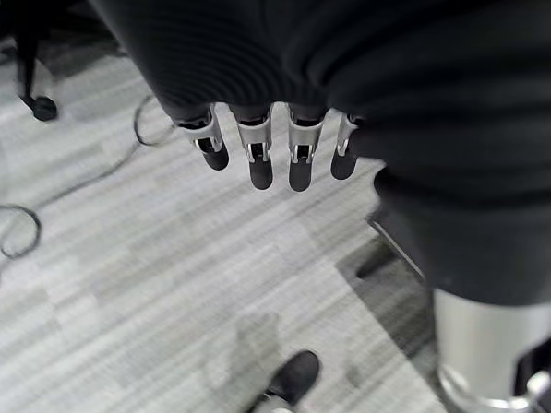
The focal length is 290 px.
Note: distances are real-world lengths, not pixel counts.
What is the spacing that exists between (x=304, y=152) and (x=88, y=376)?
625 mm

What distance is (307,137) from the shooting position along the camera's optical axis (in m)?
0.153

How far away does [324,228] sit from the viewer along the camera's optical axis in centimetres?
65.9

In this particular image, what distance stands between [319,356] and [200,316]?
0.813ft

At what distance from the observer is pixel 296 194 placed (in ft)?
2.274

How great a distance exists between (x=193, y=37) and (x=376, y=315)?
621mm

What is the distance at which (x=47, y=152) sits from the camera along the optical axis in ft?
2.462

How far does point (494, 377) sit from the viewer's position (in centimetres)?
9.3

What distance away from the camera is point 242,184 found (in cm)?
70.3

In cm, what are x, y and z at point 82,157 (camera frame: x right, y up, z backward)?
(-48.1, 12.2, -74.3)

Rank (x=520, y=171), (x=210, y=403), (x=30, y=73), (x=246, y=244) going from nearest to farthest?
(x=520, y=171), (x=210, y=403), (x=246, y=244), (x=30, y=73)

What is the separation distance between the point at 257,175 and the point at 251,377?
48.6cm

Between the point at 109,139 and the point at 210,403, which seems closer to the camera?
the point at 210,403

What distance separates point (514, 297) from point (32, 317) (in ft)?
2.538

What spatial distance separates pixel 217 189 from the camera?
697mm

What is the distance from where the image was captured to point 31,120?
31.04 inches

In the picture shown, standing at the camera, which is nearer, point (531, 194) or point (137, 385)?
point (531, 194)

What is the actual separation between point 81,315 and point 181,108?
652 mm

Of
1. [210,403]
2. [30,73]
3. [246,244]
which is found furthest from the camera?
[30,73]

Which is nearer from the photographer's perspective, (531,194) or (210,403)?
(531,194)

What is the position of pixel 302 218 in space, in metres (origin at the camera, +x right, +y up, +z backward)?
(0.063, -0.028, -0.669)

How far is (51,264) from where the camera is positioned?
24.73 inches

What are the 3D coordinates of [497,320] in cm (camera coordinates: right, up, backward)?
(5.8, -3.0, -7.3)
